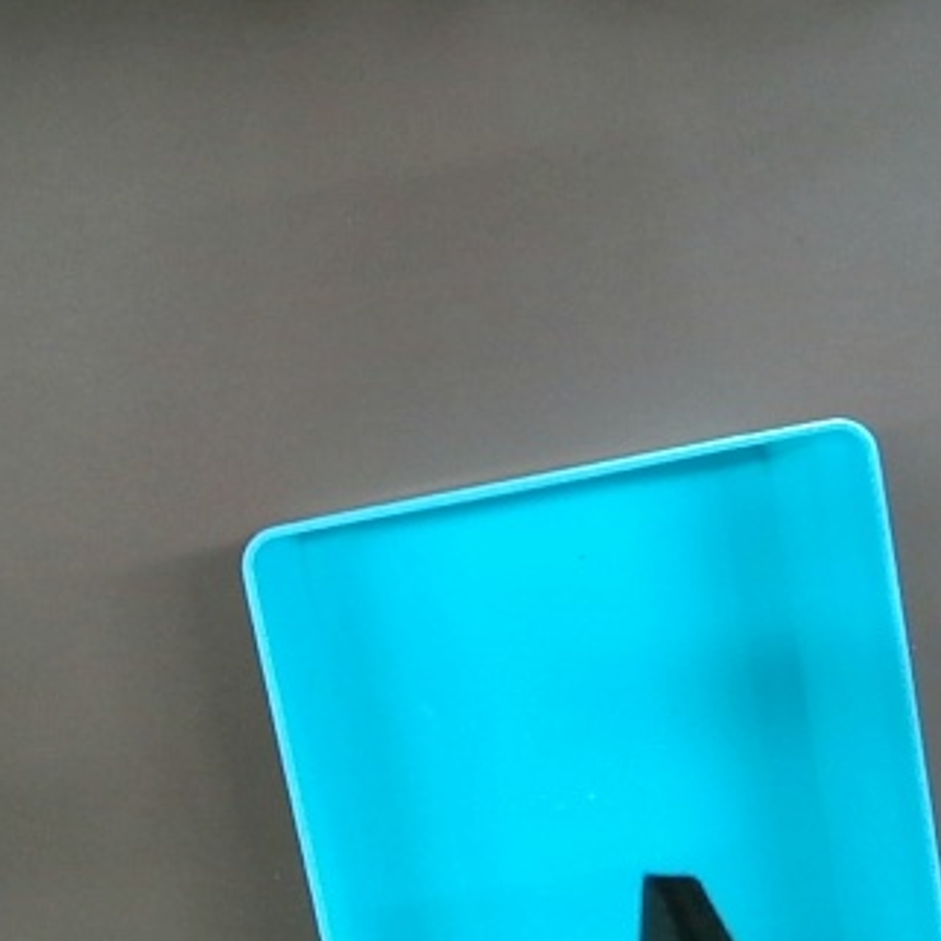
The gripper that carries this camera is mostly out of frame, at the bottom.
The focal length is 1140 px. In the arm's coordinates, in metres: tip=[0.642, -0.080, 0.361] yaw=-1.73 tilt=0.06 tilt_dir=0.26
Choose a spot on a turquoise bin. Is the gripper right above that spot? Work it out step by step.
Turquoise bin: pixel (571, 685)
Where the gripper would land: (382, 570)
Offset right in the picture ~ 0.087 m
Offset up in the picture ~ -0.055 m
Picture right, in the arm's axes = (cos(yaw), sin(yaw)) = (cos(-1.73), sin(-1.73)) = (-0.159, -0.987)
Picture up, in the arm's axes = (-sin(yaw), cos(yaw)) = (0.987, -0.159)
Move = offset right * picture right + offset up * picture up = 0.087 * (-0.159, -0.987) + (-0.055) * (0.987, -0.159) = (-0.068, -0.077) m
Goal = tip + move = (0.642, -0.080) + (-0.068, -0.077) = (0.574, -0.157) m
Length of the move = sqrt((-0.068)**2 + (-0.077)**2) = 0.103 m
Lined up (within 0.02 m)? 0.103 >= 0.02, so no
